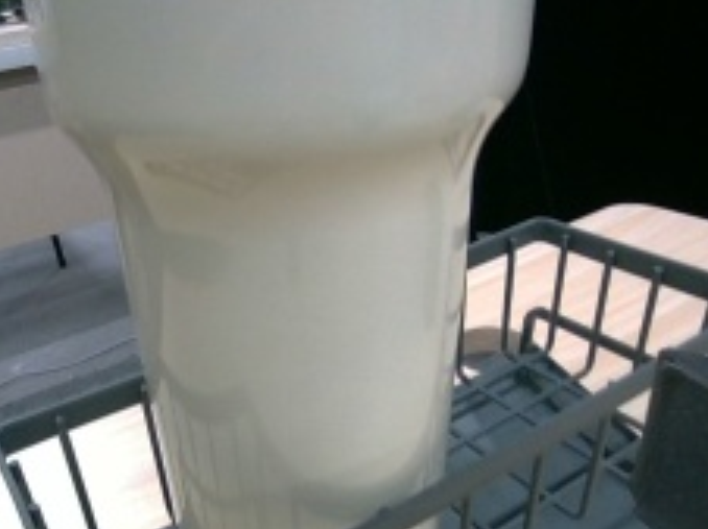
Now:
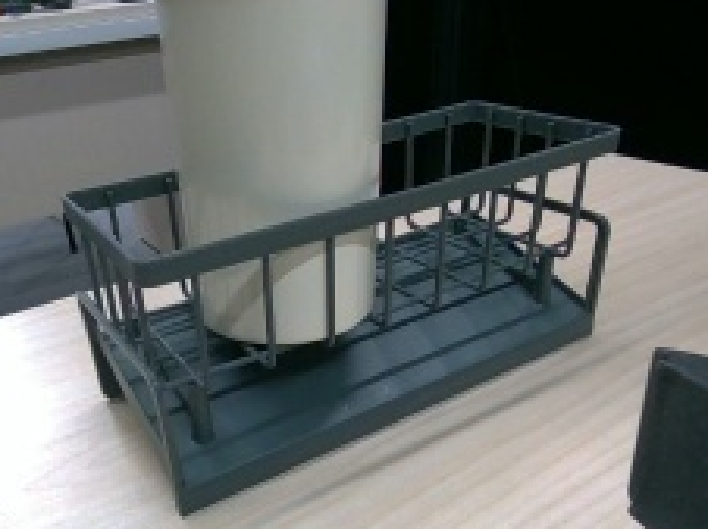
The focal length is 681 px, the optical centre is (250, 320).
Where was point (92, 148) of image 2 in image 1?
[76, 168]
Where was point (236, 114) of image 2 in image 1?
[239, 388]
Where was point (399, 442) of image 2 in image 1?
out of view
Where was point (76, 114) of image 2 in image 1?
[57, 132]
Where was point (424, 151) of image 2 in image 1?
hidden
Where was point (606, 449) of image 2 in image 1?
out of view
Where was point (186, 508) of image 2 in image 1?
out of view
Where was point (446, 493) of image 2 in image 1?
out of view
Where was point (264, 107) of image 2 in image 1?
[285, 381]
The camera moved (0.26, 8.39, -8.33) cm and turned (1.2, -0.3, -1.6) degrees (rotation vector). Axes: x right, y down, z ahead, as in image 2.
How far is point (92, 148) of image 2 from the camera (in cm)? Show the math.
In image 1: (76, 168)
Lens distortion: small
With the camera's turn undone = (76, 168) rotated by (-1.2, 0.3, 1.6) degrees = (85, 178)
Parallax in y = 178 - 148 = 30 px
Pixels from centre = 178 - 320 = -142 px
Depth = (focal length * move down - pixels from centre * move ahead) / parallax = (681 * 8.39 - (-142) * (-8.33)) / 30 = (5713.59 - 1182.86) / 30 = 4530.73 / 30 = 151.0 cm
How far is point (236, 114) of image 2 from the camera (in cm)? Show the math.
In image 1: (239, 388)
Lens distortion: small
With the camera's turn undone = (239, 388) rotated by (-1.2, 0.3, 1.6) degrees = (240, 402)
Parallax in y = 402 - 114 = 288 px
Pixels from centre = 402 - 320 = 82 px
Depth = (focal length * move down - pixels from centre * move ahead) / parallax = (681 * 8.39 - 82 * (-8.33)) / 288 = (5713.59 - (-683.06)) / 288 = 6396.65 / 288 = 22.2 cm
